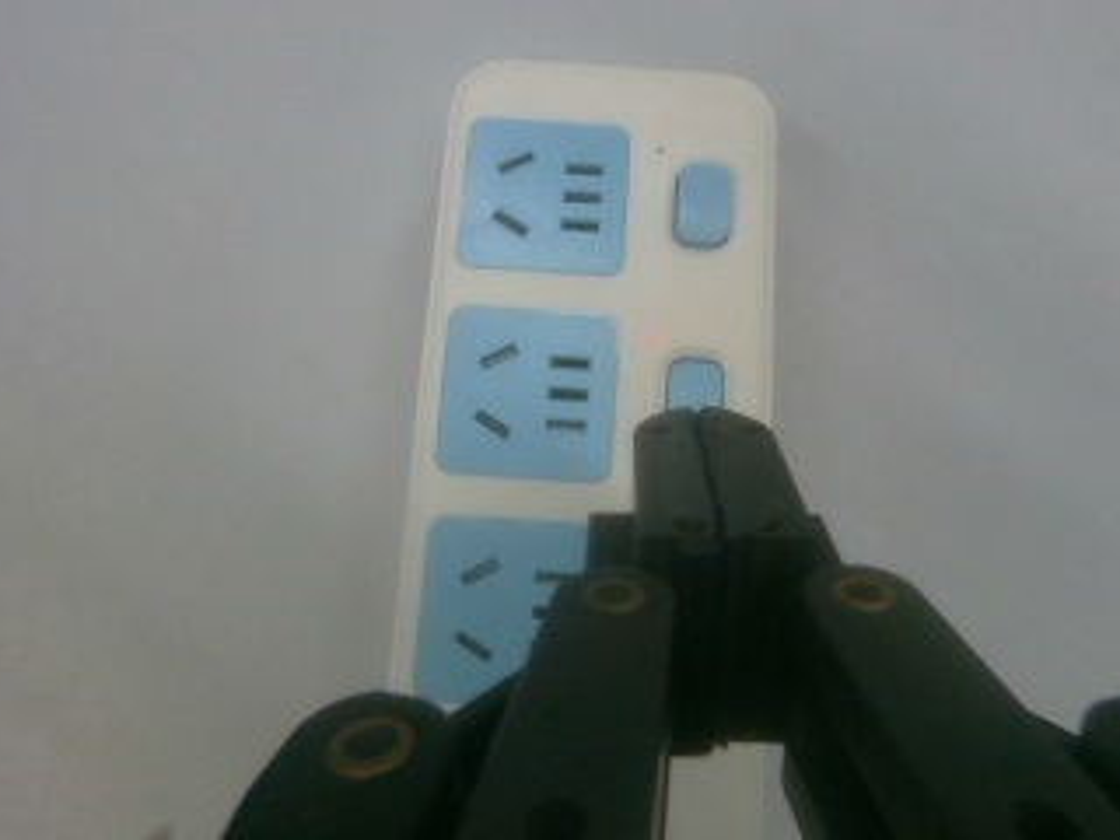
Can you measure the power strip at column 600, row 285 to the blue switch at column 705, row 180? 3.3 centimetres.
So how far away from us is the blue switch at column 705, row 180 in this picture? 16.1 centimetres.
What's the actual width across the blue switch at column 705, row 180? 1.3 centimetres.
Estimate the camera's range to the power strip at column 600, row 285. 15.6 centimetres.
